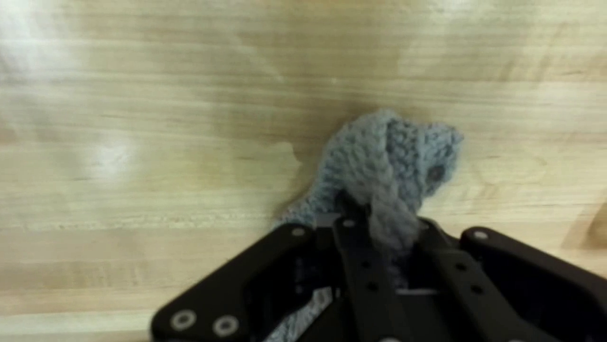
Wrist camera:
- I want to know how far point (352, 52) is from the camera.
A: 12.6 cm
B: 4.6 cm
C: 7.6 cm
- A
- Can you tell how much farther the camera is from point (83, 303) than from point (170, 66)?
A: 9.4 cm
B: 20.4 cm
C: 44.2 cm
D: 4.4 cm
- A
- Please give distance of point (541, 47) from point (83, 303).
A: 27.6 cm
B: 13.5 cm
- A
